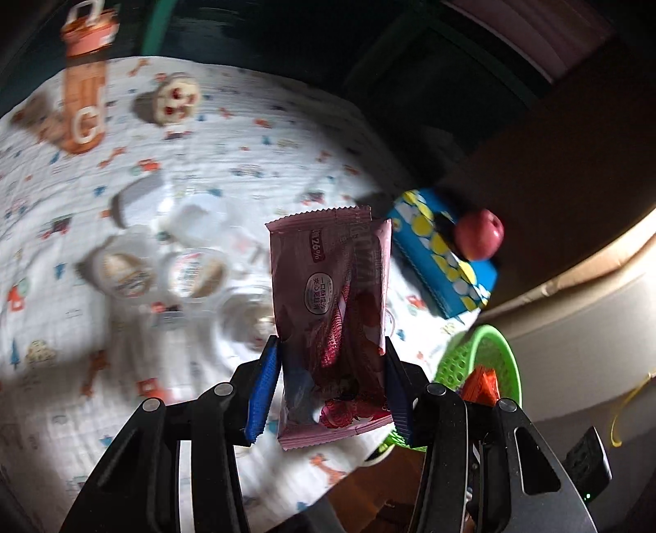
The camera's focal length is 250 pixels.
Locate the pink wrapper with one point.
(328, 295)
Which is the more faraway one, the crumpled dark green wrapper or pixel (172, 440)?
no crumpled dark green wrapper visible
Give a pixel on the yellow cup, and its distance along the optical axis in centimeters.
not in this picture
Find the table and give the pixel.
(246, 184)
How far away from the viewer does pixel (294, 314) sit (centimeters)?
11.4
